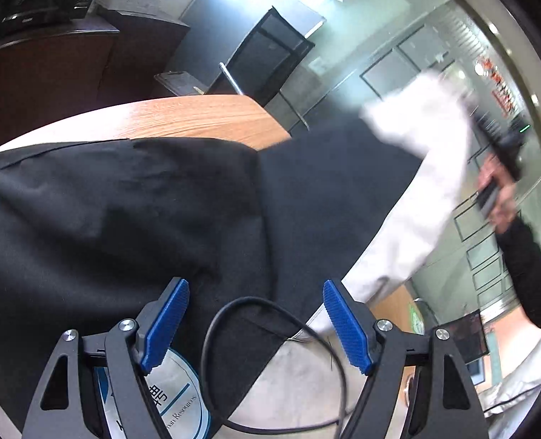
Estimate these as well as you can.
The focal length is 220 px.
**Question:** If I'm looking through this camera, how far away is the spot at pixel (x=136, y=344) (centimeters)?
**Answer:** 5.7

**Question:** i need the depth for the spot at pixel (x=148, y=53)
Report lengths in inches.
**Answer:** 32.3

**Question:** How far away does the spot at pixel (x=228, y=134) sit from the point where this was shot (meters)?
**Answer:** 0.236

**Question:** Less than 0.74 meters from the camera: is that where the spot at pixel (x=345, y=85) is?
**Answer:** no

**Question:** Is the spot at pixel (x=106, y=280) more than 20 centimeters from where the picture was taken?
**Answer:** no

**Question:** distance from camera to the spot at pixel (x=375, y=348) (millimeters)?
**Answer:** 62

